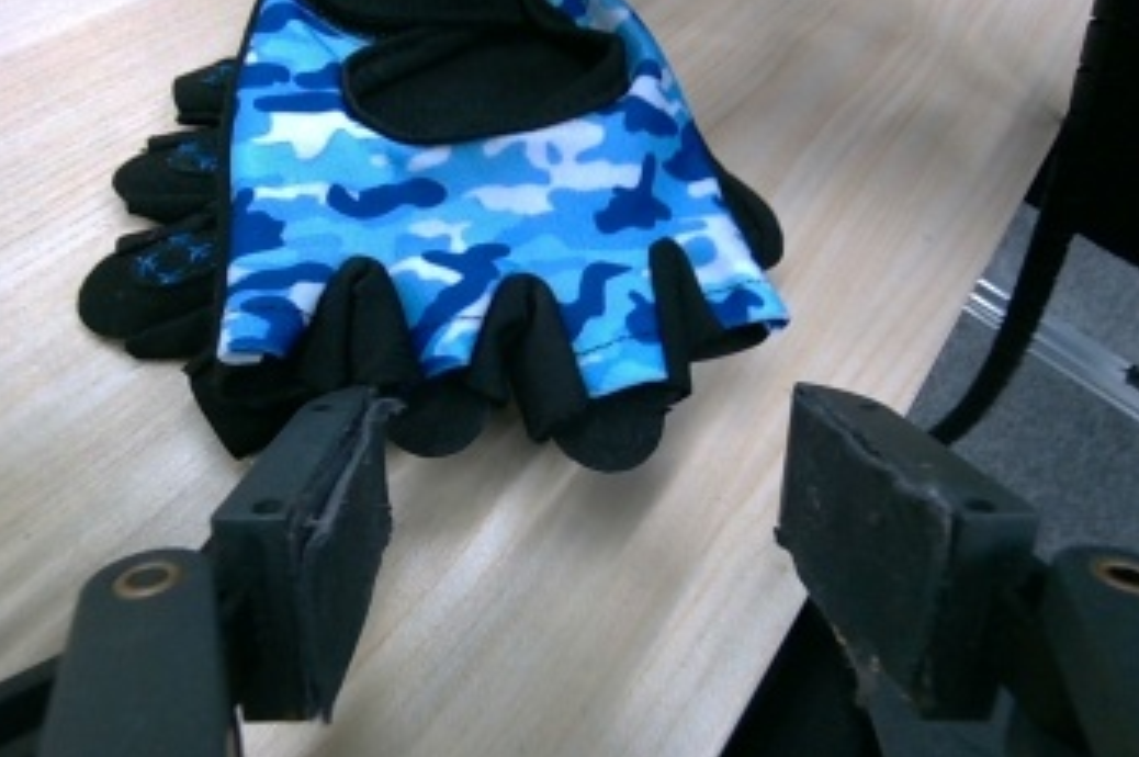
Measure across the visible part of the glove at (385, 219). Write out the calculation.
Physical size ≈ 12.3 cm
Edge pixels: (134, 208), (778, 237)
Size in pixels = √((778 − 134)² + (237 − 208)²) = 645 px
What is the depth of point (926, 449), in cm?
8.0
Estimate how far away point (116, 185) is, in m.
0.13
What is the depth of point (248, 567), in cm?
6.0
